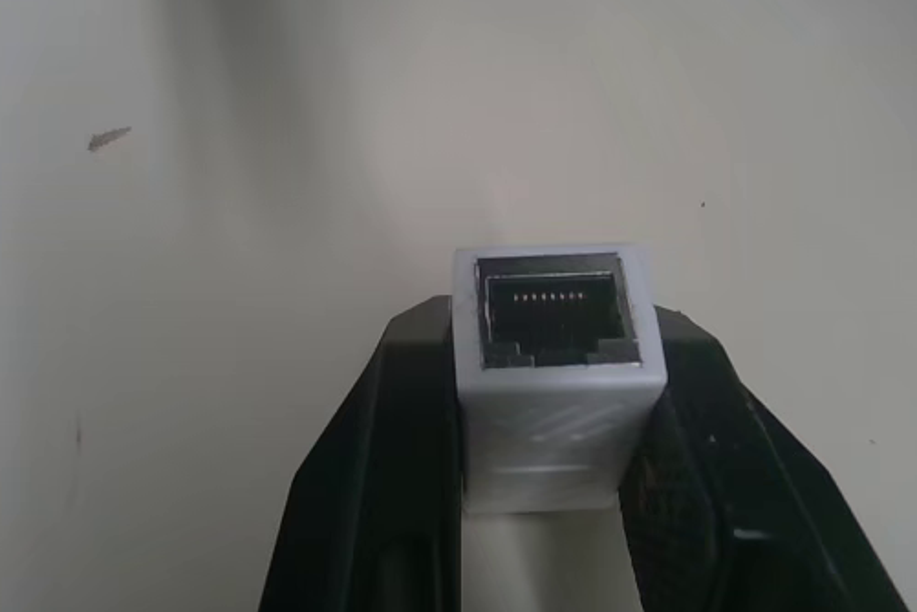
the white coupler width estimate: 2.1 cm
